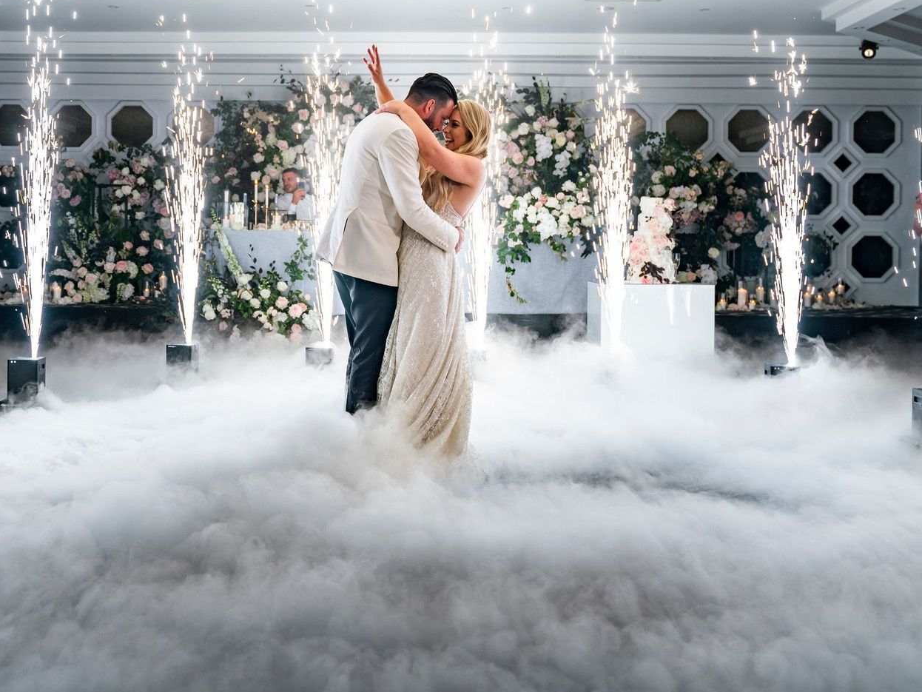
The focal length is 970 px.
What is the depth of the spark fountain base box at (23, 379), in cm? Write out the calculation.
Opposite edges: (26, 357), (26, 401)
Real size: about 21.6 cm
Size in the image = 401 - 357 = 44 px
Distance from the camera = focal length * real size / size in the image = 970 * 21.6 / 44 = 476.2 cm
